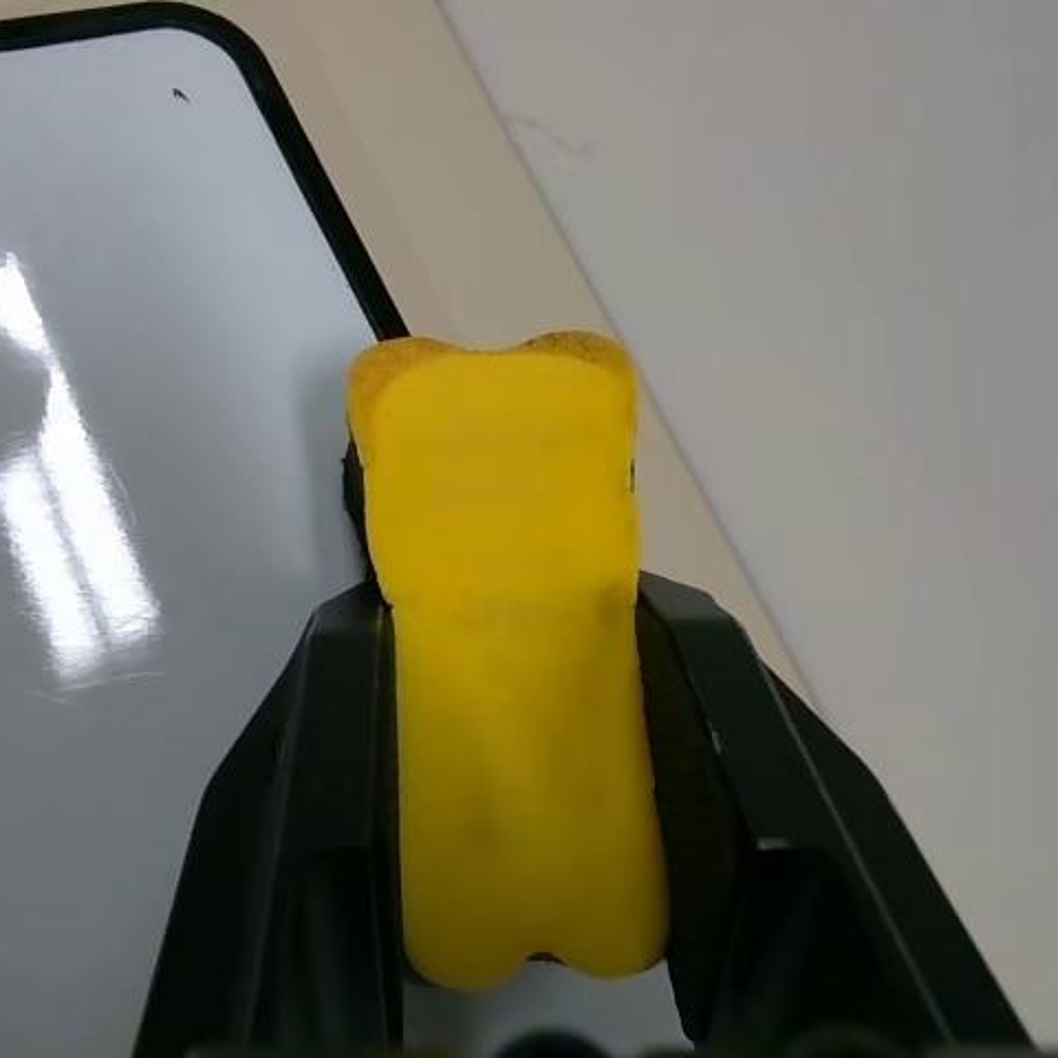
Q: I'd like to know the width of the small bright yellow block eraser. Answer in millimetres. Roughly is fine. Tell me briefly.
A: Looks like 23 mm.
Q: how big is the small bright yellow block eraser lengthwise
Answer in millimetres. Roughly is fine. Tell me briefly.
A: 59 mm end to end.
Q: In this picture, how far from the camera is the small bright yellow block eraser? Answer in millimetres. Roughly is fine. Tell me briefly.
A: Estimated at 90 mm.
